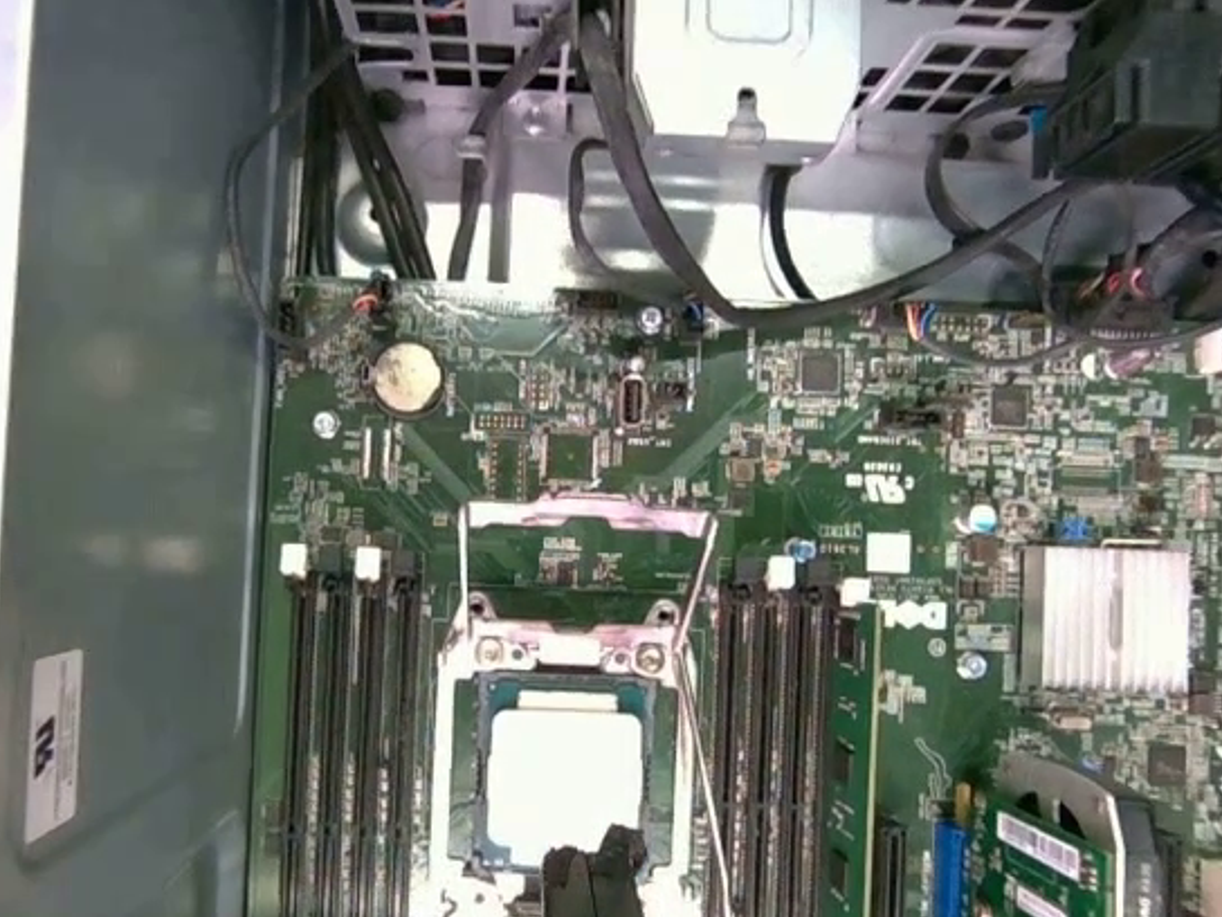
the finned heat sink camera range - 26 cm
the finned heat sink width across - 5 cm
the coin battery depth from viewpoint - 26 cm
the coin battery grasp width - 2 cm
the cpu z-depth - 25 cm
